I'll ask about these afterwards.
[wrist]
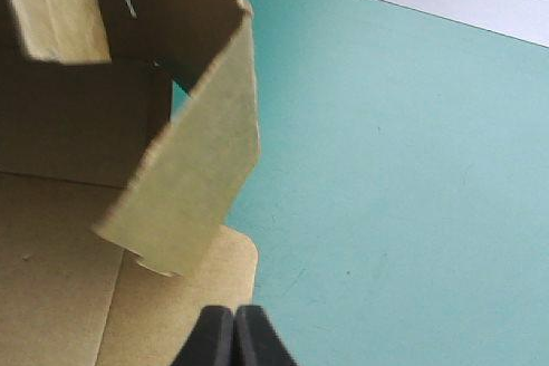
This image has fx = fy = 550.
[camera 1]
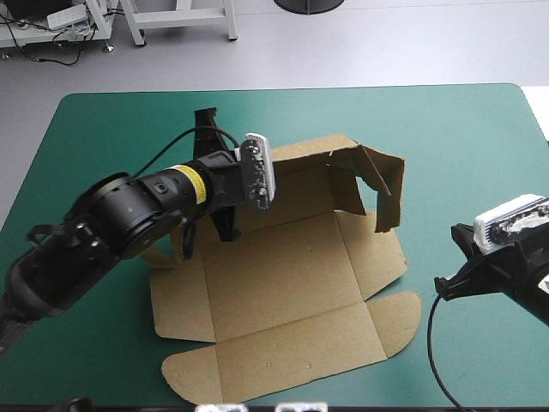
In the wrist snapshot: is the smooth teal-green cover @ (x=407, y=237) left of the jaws nope
